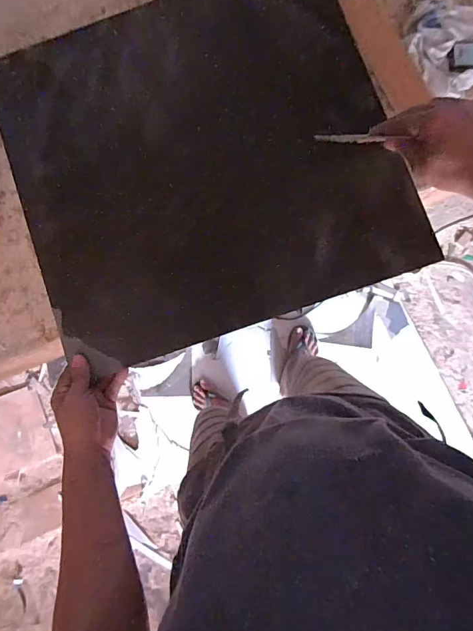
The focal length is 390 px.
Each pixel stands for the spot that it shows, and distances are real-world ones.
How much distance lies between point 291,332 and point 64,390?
93.6cm

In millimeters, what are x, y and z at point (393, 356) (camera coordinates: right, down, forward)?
(513, 130, 1342)

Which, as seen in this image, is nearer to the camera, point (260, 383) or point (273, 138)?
point (273, 138)

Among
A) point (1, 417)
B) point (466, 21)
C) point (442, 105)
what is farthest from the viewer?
point (1, 417)

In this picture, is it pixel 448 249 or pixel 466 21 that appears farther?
pixel 448 249

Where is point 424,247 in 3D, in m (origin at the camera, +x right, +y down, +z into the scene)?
(0.259, -0.097, 0.560)

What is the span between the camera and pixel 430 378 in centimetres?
134.7

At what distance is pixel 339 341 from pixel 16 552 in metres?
1.287

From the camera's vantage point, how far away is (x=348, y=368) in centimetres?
133.3

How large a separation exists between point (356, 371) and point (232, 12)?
42.86 inches

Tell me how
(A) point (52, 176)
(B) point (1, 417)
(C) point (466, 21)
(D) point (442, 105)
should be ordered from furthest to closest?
(B) point (1, 417) → (C) point (466, 21) → (A) point (52, 176) → (D) point (442, 105)

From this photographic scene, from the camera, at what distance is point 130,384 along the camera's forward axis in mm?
1335

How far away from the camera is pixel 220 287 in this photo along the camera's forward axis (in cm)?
57.5

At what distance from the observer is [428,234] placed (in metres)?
0.554

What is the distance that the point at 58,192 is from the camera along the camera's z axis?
531 millimetres

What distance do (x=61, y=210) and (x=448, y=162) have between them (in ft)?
1.597

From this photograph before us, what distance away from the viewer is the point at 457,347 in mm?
1372

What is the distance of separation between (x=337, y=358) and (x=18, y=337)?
3.312 ft

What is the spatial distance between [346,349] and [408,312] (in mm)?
246

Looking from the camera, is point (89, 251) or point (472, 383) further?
point (472, 383)

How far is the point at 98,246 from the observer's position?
55.0 cm

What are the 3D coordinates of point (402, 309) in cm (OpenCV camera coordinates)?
(55.2, -2.4, 135.9)

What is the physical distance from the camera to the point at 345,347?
1.346m
